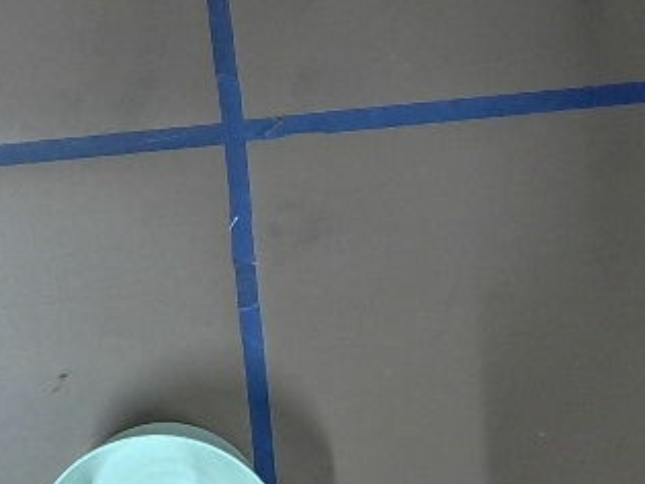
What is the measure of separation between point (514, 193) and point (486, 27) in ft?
0.252

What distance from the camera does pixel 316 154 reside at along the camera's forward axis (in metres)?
0.439

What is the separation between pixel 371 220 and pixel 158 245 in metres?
0.100

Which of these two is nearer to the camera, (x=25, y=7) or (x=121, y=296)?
(x=25, y=7)

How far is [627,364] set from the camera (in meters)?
0.470

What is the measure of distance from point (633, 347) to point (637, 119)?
10.9 cm

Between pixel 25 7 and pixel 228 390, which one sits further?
pixel 228 390

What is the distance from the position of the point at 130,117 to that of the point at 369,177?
11.3 centimetres

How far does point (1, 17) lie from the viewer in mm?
418

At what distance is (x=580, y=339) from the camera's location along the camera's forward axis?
0.465 meters

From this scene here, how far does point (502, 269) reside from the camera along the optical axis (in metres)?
0.456

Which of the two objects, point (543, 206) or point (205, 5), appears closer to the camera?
point (205, 5)

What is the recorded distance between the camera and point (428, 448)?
18.53 inches

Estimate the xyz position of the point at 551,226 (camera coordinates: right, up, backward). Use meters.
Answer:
(0.107, 0.007, -0.454)

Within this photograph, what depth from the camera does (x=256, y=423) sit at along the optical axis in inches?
18.20

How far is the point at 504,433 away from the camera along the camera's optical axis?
1.549 ft

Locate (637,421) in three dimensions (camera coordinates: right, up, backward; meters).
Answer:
(0.153, -0.087, -0.476)

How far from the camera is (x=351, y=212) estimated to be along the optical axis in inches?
17.54

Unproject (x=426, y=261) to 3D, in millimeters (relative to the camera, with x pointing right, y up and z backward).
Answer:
(49, -9, -453)

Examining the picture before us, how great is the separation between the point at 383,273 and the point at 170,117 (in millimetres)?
123

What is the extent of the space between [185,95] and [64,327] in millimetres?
124
